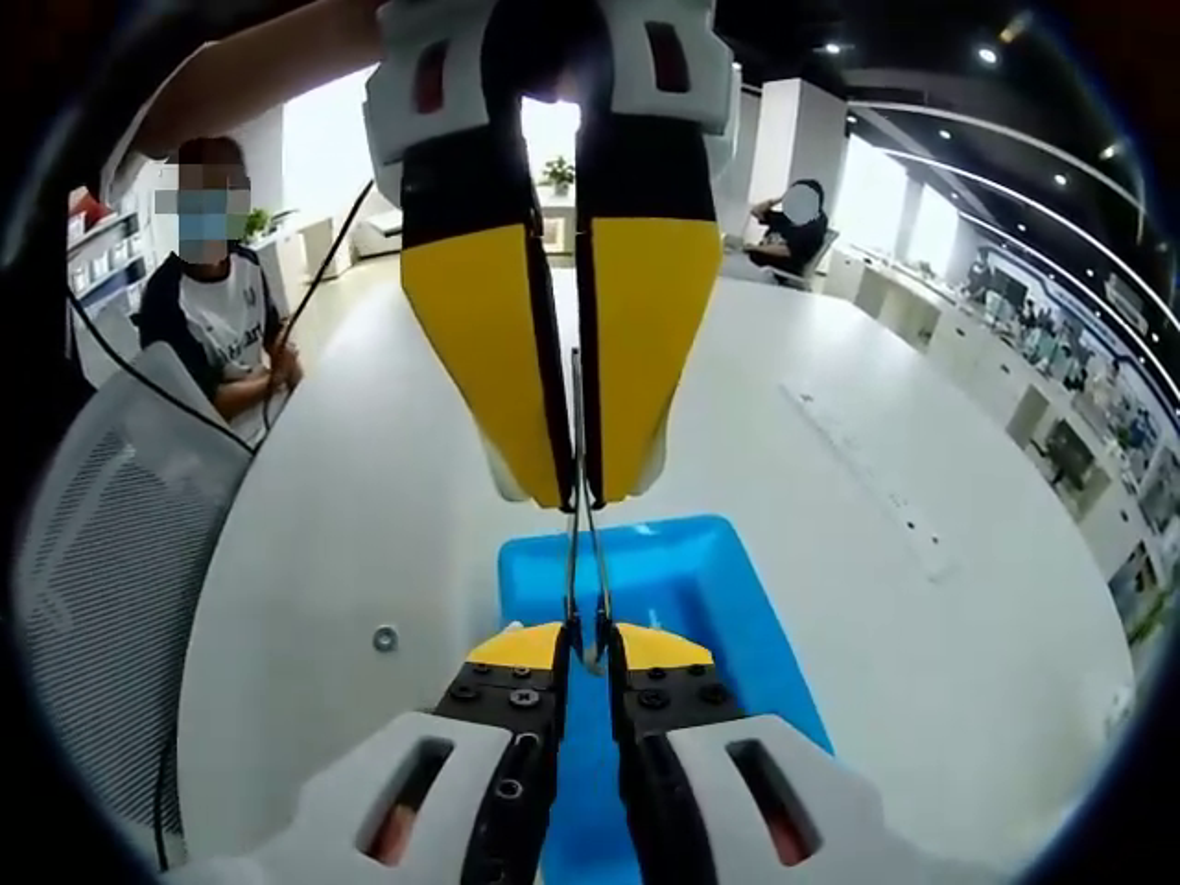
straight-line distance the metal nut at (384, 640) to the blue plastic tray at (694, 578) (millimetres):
184
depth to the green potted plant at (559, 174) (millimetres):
2444
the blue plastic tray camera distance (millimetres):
217
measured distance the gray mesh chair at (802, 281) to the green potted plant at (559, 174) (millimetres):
1970
